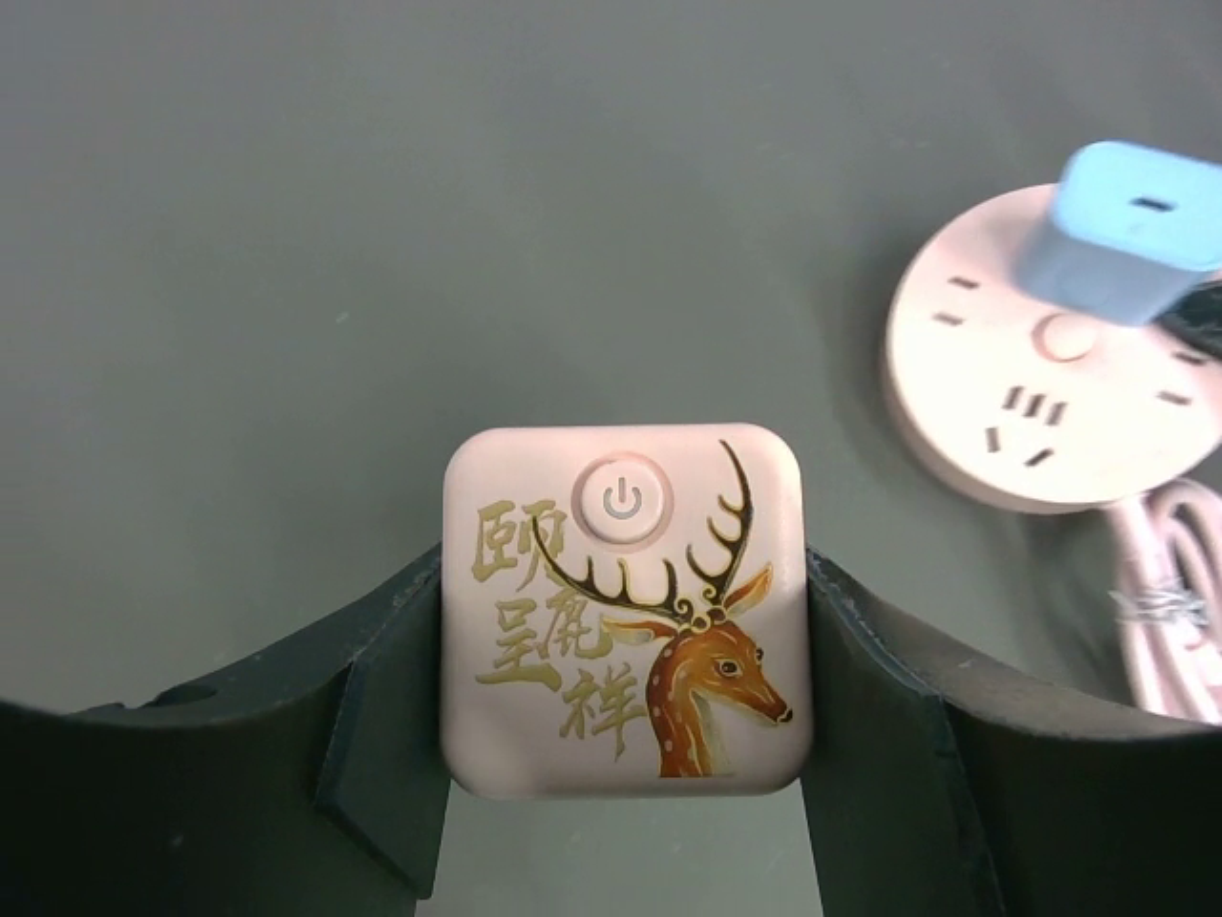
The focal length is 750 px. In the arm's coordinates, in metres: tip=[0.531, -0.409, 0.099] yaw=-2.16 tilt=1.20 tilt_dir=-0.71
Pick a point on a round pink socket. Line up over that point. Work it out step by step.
Round pink socket: pixel (1041, 405)
Going straight down, the gripper lands at: (625, 555)
Error right in the image ≈ 0.133 m
Error up in the image ≈ 0.055 m
Image right, in the arm's axes = (cos(yaw), sin(yaw)) = (cos(-2.16), sin(-2.16)) = (-0.556, -0.831)
Image up, in the arm's axes = (-sin(yaw), cos(yaw)) = (0.831, -0.556)
Move = error right * image right + error up * image up = 0.133 * (-0.556, -0.831) + 0.055 * (0.831, -0.556) = (-0.028, -0.141) m
New position = tip + move = (0.531, -0.409) + (-0.028, -0.141) = (0.503, -0.550) m
Length of the move = sqrt((-0.028)^2 + (-0.141)^2) = 0.144 m
Lined up to begin with (within 0.02 m)? 0.144 >= 0.02, so no
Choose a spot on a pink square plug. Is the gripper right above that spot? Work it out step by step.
Pink square plug: pixel (627, 608)
Going straight down, the gripper lands at: (625, 555)
Error right in the image ≈ -0.011 m
Error up in the image ≈ -0.014 m
Image right, in the arm's axes = (cos(yaw), sin(yaw)) = (cos(-2.16), sin(-2.16)) = (-0.556, -0.831)
Image up, in the arm's axes = (-sin(yaw), cos(yaw)) = (0.831, -0.556)
Move = error right * image right + error up * image up = -0.011 * (-0.556, -0.831) + (-0.014) * (0.831, -0.556) = (-0.006, 0.017) m
New position = tip + move = (0.531, -0.409) + (-0.006, 0.017) = (0.525, -0.392) m
Length of the move = sqrt((-0.006)^2 + 0.017^2) = 0.018 m
Lined up (within 0.02 m)? 0.018 < 0.02, so yes
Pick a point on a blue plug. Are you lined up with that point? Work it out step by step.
Blue plug: pixel (1142, 234)
Going straight down, the gripper lands at: (625, 555)
Error right in the image ≈ 0.126 m
Error up in the image ≈ 0.083 m
Image right, in the arm's axes = (cos(yaw), sin(yaw)) = (cos(-2.16), sin(-2.16)) = (-0.556, -0.831)
Image up, in the arm's axes = (-sin(yaw), cos(yaw)) = (0.831, -0.556)
Move = error right * image right + error up * image up = 0.126 * (-0.556, -0.831) + 0.083 * (0.831, -0.556) = (-0.001, -0.151) m
New position = tip + move = (0.531, -0.409) + (-0.001, -0.151) = (0.530, -0.560) m
Length of the move = sqrt((-0.001)^2 + (-0.151)^2) = 0.151 m
Lined up (within 0.02 m)? 0.151 >= 0.02, so no
